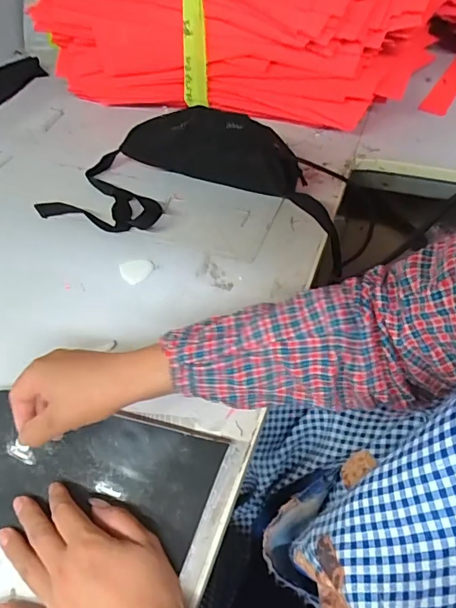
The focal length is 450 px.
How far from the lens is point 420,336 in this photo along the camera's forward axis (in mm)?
310

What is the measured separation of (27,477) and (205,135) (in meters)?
0.47

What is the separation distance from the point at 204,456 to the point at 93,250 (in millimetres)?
340

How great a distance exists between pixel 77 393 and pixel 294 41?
60.4 centimetres

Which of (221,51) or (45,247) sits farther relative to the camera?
(221,51)

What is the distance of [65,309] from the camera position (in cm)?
53.9

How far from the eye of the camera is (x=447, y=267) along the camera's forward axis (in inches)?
11.23

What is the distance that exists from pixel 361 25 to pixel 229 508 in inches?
24.87

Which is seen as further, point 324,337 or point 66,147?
point 66,147

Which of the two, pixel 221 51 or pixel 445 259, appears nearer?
pixel 445 259

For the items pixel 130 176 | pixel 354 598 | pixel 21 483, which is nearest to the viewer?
pixel 354 598

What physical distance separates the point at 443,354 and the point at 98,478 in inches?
11.56

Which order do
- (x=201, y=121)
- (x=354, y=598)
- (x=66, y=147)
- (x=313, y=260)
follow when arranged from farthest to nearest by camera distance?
1. (x=66, y=147)
2. (x=201, y=121)
3. (x=313, y=260)
4. (x=354, y=598)

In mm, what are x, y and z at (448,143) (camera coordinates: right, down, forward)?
(349, -254, 707)

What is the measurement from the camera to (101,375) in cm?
36.2

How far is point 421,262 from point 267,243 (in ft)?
0.95

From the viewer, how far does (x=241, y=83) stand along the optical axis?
75.9cm

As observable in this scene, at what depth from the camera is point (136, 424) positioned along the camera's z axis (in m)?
0.41

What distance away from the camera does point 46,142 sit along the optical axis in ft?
2.67

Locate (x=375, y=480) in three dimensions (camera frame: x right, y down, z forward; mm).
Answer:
(94, 113, 285)

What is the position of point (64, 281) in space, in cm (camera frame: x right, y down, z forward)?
(-21.3, -2.9, 58.1)

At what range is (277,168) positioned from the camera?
2.017 feet

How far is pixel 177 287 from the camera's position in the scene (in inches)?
21.71
